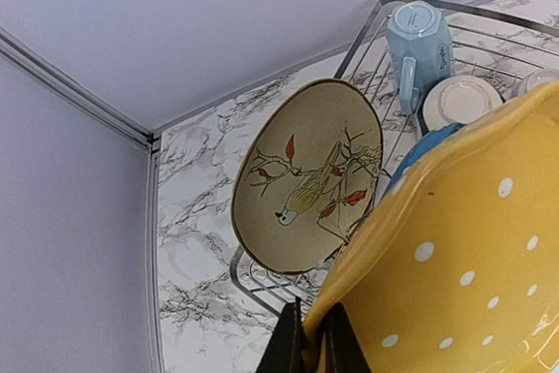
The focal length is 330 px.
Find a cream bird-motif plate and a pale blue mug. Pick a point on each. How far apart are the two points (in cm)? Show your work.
Cream bird-motif plate: at (309, 175), depth ≈ 32.0 cm
Pale blue mug: at (419, 38), depth ≈ 31.9 cm
Difference in the image plane ≈ 18.3 cm
Depth difference = 32.0 − 31.9 = 0.1 cm
Straight-line distance = √(difference in the image plane² + depth difference²) = √(18.3² + 0.1²) = 18.3 cm
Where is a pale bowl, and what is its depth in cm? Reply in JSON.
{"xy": [459, 99], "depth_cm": 32.0}
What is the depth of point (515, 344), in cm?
13.8
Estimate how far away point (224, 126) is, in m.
0.563
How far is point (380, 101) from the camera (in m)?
0.462
